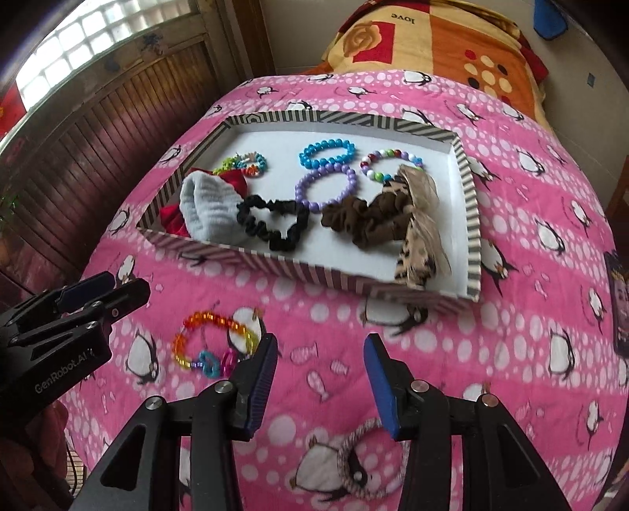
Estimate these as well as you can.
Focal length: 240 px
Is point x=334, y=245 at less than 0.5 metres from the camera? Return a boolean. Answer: true
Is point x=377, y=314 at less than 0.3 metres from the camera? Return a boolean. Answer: true
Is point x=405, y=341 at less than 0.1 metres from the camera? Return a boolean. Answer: false
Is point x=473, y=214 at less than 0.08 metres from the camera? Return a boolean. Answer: false
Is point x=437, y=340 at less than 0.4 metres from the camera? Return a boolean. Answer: true
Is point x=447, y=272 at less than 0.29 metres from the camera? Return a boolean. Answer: true
